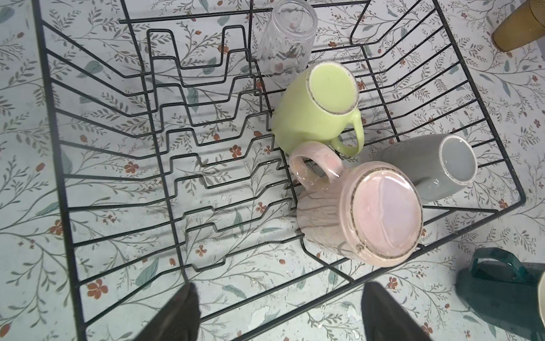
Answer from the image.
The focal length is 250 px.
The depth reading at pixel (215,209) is 12.3 in.
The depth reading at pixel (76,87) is 12.6 in.
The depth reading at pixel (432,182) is 10.3 in.
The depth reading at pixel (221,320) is 11.9 in.
